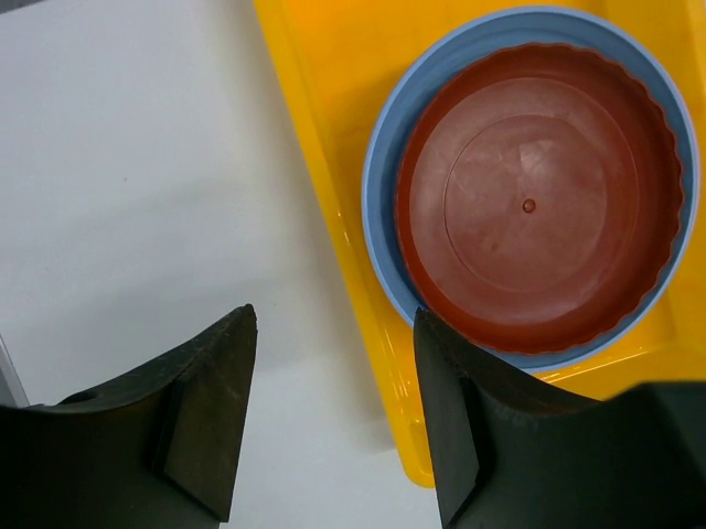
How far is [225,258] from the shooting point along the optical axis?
1.051 feet

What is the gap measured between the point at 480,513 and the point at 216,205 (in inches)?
11.10

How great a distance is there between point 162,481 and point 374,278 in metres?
0.20

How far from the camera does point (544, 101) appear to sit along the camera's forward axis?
0.808 ft

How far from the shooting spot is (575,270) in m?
0.26

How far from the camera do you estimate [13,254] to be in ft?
1.04

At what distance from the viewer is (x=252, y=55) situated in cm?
30.3

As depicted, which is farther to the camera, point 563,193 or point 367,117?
point 367,117

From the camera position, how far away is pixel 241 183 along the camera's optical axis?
314mm

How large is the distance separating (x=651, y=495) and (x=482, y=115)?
9.26 inches

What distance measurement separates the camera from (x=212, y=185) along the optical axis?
12.36 inches

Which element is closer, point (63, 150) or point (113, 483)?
point (113, 483)

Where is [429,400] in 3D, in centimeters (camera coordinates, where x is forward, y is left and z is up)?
(12.0, -2.0, -3.8)

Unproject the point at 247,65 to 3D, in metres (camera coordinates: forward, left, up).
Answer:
(0.304, 0.078, 0.141)

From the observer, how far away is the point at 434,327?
0.12 metres

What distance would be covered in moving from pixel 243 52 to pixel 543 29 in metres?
0.20

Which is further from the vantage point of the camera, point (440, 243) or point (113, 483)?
point (440, 243)

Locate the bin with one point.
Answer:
[331, 143]
